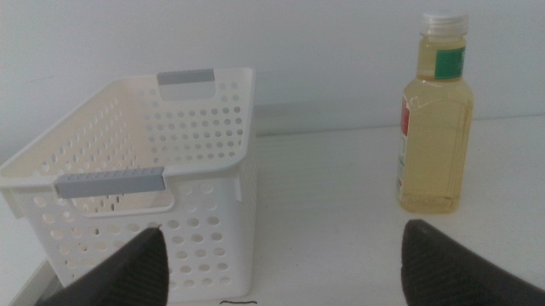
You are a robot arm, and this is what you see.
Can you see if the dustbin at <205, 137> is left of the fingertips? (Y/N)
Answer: Y
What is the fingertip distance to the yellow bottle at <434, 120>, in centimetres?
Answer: 30.2
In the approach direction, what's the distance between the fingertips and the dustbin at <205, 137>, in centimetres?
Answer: 39.2
